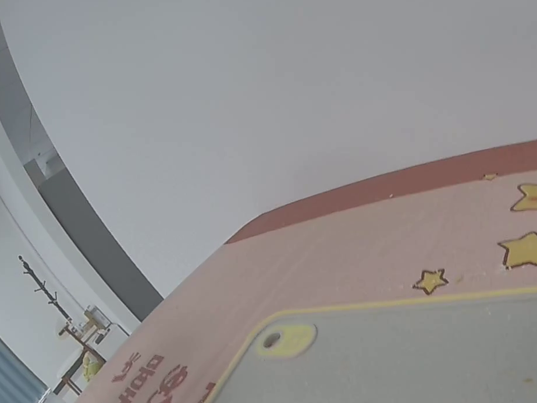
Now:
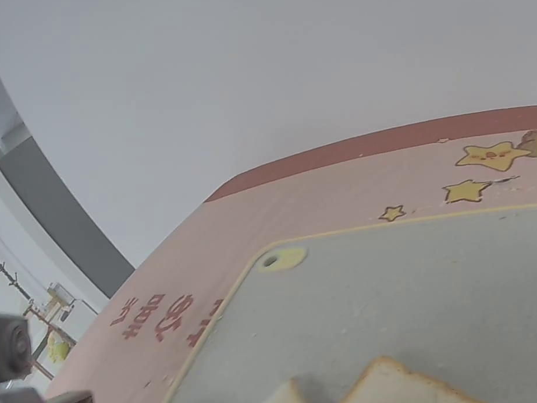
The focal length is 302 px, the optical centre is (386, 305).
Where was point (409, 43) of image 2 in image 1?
[444, 64]
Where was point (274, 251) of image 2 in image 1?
[279, 325]
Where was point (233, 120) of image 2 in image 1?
[254, 156]
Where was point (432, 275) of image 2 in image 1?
out of view
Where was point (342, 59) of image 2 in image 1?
[368, 85]
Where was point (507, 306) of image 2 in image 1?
out of view
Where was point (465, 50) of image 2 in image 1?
[509, 69]
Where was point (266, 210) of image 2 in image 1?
[281, 262]
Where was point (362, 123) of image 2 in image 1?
[393, 158]
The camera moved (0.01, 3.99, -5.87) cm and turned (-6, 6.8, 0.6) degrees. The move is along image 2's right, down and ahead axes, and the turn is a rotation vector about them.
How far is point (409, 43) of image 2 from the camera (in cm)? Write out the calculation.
In image 1: (444, 64)
Lens distortion: too large to triangulate
Depth ≈ 31.0 cm
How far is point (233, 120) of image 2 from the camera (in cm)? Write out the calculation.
In image 1: (254, 156)
Lens distortion: too large to triangulate
Depth ≈ 45.4 cm
